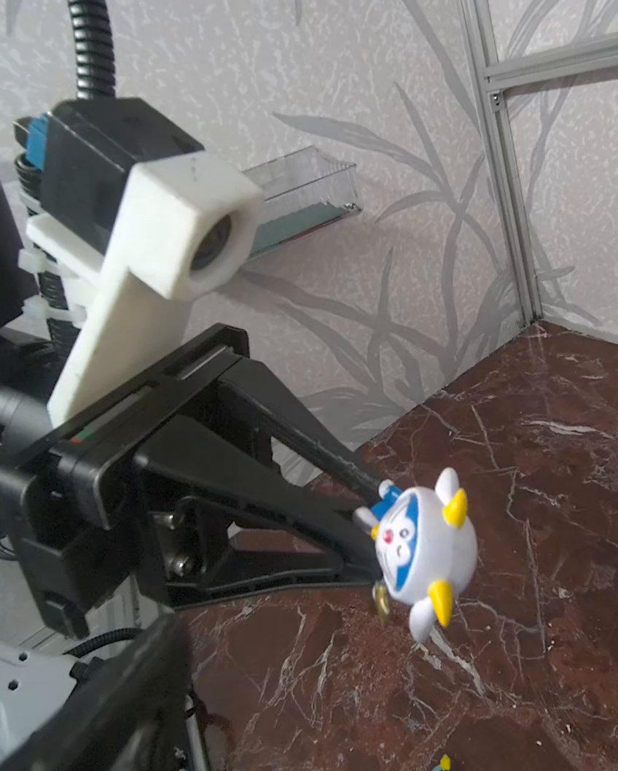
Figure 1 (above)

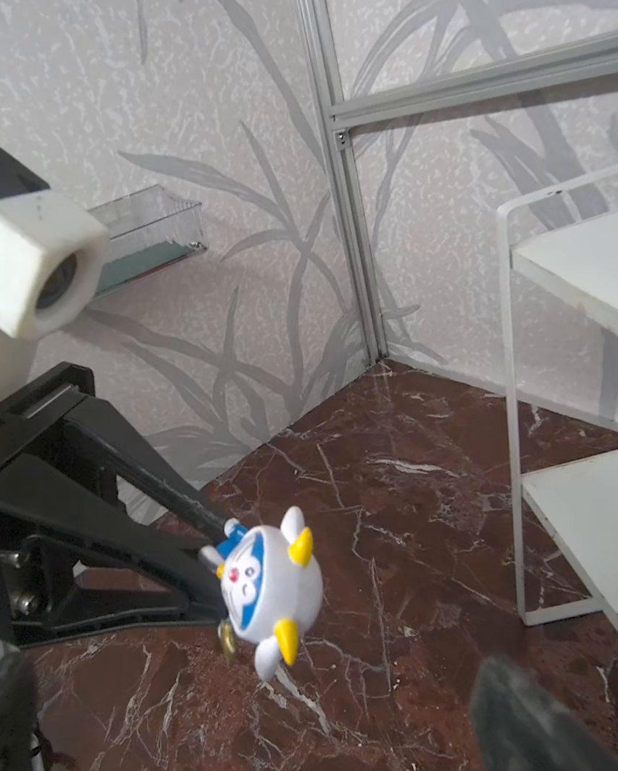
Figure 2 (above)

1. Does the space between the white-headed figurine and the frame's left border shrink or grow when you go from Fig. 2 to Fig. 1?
Grow.
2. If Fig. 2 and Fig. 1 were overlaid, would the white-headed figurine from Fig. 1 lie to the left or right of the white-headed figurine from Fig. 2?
Right.
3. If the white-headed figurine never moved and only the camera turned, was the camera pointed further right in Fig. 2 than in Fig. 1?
Yes.
